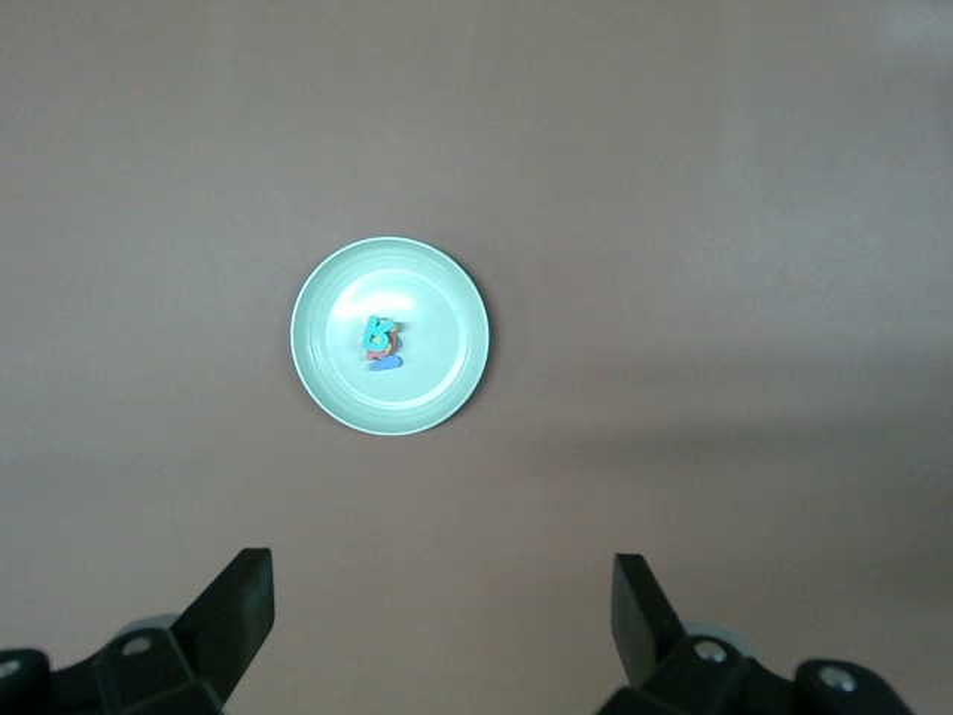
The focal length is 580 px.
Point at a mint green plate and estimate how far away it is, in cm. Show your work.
Pixel: (398, 279)
Endpoints: (291, 335), (489, 335)
Size in the image = 489 - 291 = 198 px
Actual size: about 19.9 cm
Distance from the camera = focal length * actual size / size in the image = 580 * 19.9 / 198 = 58.3 cm
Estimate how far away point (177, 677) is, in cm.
9.4
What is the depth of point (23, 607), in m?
0.633
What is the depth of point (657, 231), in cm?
59.2
